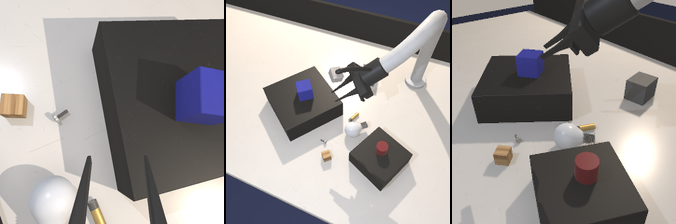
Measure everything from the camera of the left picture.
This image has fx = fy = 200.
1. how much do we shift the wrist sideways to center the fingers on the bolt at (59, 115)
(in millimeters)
87 mm to the left to line up with the bolt at (59, 115).
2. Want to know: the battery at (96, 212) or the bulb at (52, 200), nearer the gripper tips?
Should be the bulb.
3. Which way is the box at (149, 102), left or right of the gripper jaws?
It's right for the box at (149, 102).
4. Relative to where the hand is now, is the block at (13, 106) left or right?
Going by the photo, left.
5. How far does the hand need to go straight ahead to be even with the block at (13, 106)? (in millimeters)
140 mm forward.
